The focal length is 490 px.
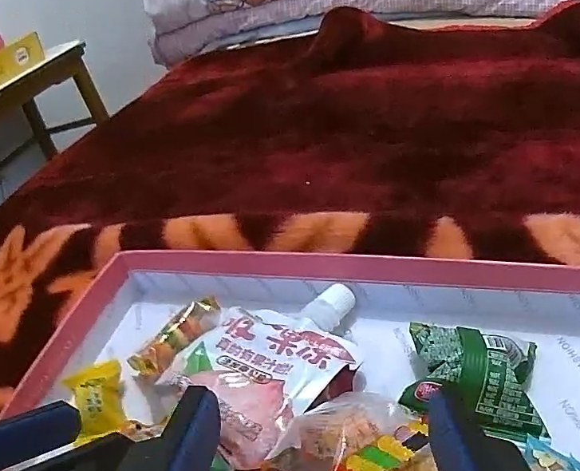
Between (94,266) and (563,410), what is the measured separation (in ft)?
1.039

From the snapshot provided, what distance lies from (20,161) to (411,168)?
1549 mm

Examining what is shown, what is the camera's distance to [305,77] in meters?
0.587

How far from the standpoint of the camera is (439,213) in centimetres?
30.4

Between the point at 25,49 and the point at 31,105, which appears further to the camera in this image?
the point at 31,105

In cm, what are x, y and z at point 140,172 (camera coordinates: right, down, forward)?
(-15.4, -6.5, 48.9)

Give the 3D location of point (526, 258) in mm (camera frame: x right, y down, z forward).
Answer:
(131, 11, 251)

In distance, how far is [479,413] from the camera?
0.153 m

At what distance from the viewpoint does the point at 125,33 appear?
197.8 centimetres

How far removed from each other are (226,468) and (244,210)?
0.725 ft

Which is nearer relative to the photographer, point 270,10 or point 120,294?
point 120,294

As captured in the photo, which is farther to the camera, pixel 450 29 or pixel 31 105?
pixel 31 105

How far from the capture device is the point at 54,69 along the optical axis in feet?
4.015

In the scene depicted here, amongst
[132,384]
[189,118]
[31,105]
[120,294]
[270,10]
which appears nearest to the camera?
[132,384]

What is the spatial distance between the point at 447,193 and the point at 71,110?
1704mm

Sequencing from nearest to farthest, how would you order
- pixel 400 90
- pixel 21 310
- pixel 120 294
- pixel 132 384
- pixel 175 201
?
pixel 132 384 < pixel 120 294 < pixel 21 310 < pixel 175 201 < pixel 400 90

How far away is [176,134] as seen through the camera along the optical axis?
0.558m

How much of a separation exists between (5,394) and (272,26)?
871 mm

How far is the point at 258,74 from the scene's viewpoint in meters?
0.679

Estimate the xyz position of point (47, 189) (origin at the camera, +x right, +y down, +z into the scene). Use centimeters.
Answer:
(-29.2, -5.9, 53.9)

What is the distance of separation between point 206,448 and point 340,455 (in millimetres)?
57

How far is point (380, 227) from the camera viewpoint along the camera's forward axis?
0.959ft

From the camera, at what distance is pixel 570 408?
0.559 ft
